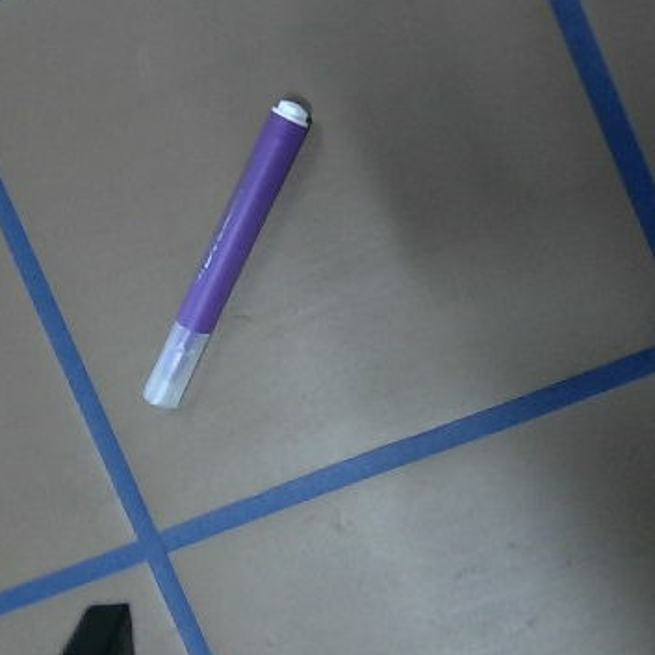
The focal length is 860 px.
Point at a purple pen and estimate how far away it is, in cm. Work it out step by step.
Pixel: (281, 138)
Edges: (156, 406), (296, 105)
Apparent size = √((296 - 156)² + (406 - 105)²) = 332 px
Physical size ≈ 13.6 cm
Distance from the camera = focal length × physical size / apparent size = 860 × 13.6 / 332 = 35.2 cm
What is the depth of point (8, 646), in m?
0.39
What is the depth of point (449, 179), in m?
0.33
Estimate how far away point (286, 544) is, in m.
0.36
